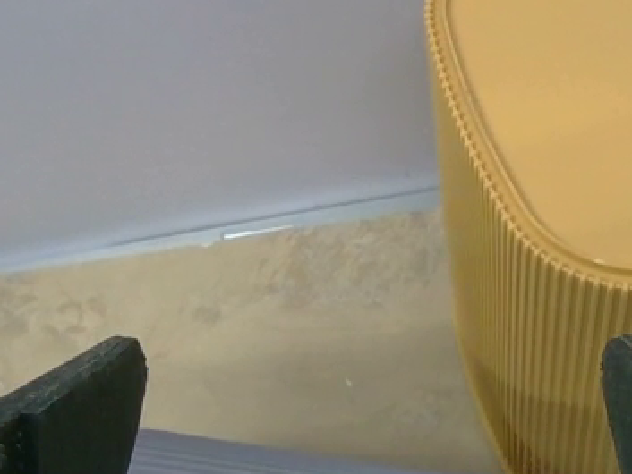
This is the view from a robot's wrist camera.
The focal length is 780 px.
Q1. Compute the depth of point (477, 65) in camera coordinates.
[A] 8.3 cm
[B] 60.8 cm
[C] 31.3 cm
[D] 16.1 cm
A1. C

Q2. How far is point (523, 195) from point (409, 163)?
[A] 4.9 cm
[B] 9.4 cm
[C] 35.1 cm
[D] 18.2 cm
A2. C

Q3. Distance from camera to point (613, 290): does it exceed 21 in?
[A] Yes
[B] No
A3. B

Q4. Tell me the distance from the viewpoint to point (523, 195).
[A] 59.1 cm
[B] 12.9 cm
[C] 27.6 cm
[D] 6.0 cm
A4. C

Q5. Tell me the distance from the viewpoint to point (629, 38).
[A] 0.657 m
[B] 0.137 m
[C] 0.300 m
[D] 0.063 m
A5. C

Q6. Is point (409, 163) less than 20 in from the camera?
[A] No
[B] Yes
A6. A

